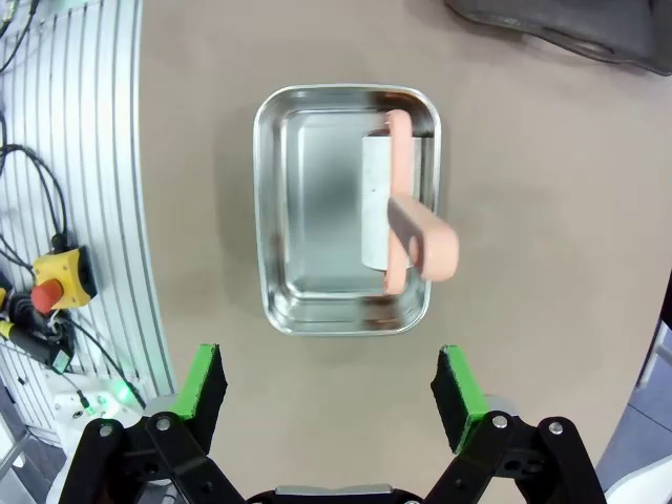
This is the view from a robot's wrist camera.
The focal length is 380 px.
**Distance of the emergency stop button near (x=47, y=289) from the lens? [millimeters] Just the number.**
401

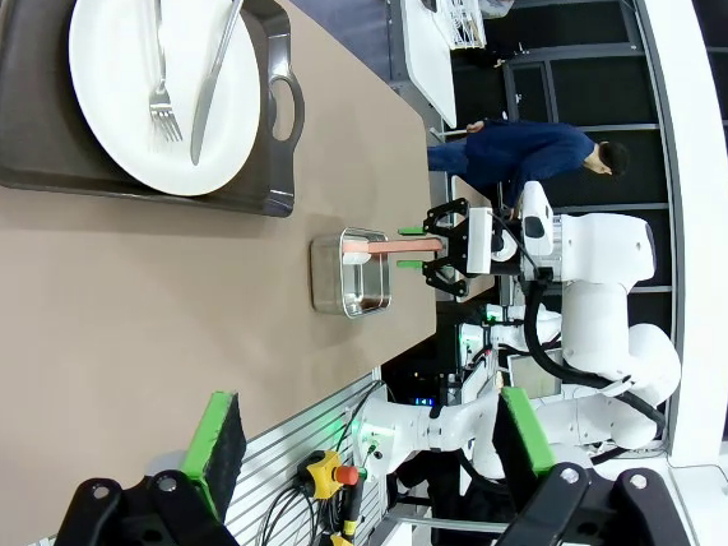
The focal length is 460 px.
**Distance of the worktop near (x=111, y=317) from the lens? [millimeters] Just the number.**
343

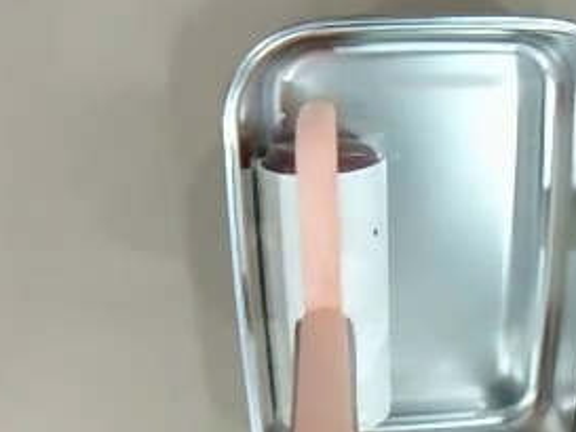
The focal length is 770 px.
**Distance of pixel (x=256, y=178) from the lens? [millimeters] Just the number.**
239

